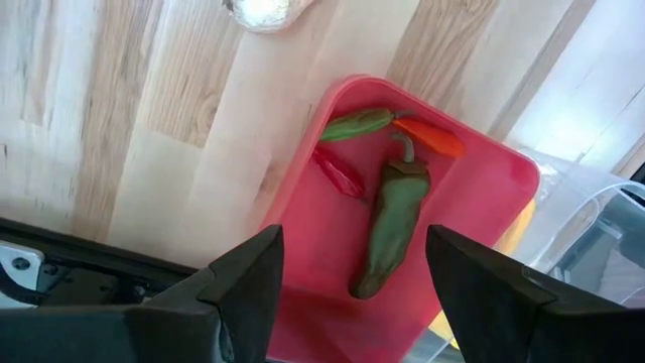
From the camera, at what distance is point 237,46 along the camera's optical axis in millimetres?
192

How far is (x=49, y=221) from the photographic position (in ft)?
0.74

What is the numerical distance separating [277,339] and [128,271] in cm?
11.5

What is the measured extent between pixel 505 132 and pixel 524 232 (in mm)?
97

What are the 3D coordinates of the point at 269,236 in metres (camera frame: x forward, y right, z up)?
(0.095, -0.016, -0.015)

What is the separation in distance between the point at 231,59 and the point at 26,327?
185mm

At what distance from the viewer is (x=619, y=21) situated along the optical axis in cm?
21.2

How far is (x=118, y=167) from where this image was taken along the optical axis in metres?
0.21

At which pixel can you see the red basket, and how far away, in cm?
(484, 202), 20.7 cm

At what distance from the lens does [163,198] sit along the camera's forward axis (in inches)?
8.99

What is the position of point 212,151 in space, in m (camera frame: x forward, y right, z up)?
(0.218, -0.076, 0.022)

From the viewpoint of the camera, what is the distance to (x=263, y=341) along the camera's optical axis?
84mm

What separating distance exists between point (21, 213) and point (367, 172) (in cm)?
24.0

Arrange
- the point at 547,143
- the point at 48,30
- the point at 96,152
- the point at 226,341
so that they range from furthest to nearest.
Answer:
the point at 547,143 → the point at 96,152 → the point at 48,30 → the point at 226,341

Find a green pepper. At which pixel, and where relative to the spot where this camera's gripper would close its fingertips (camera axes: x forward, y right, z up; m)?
[391, 217], offset (0.106, 0.033, -0.002)

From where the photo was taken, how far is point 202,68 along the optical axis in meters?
0.20

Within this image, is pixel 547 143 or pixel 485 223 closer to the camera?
pixel 485 223

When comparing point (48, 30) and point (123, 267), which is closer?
point (48, 30)

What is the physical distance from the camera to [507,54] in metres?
0.21
